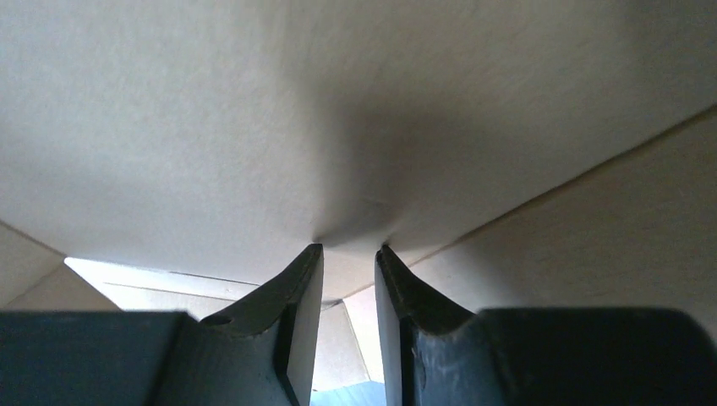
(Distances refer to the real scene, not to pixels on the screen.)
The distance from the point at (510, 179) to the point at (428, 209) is 29 mm.
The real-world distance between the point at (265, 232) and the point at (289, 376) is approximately 83 mm.
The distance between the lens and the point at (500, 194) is 110 mm.
